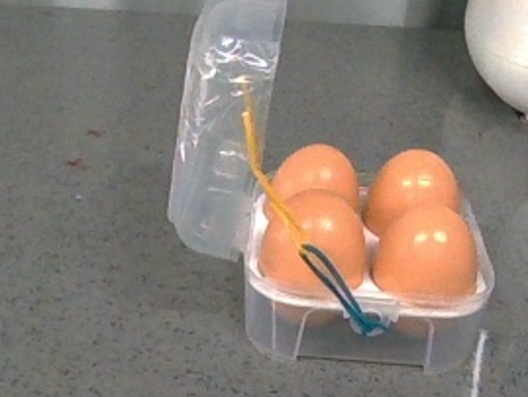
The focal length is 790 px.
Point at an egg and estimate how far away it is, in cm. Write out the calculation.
Position in the image: (413, 179)
Edge pixels: (367, 201), (452, 173)
Apparent size = sqrt((452 - 367)^2 + (201 - 173)^2) = 89 px
Real size: about 3.8 cm
Distance = focal length * real size / apparent size = 790 * 3.8 / 89 = 33.7 cm
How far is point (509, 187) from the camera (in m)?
0.459
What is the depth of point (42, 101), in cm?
53.8
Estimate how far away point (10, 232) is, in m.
0.387
